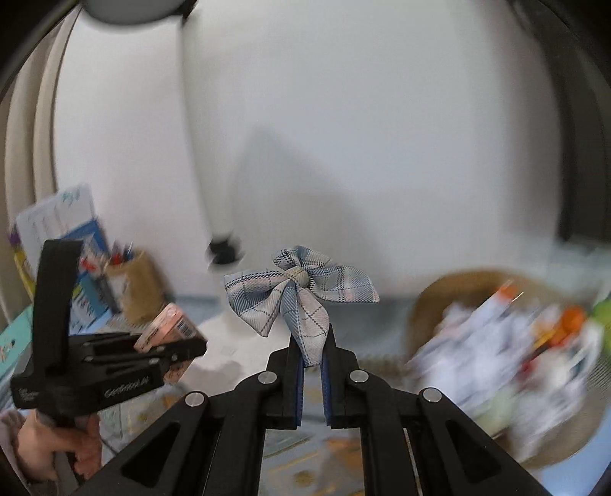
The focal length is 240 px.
the point at (132,406) observed depth (metres) = 0.196
farther from lens, the point at (401,111) or the point at (143,185) = point at (143,185)
3D dist the point at (231,184) to the point at (132,406) (metres) = 0.335
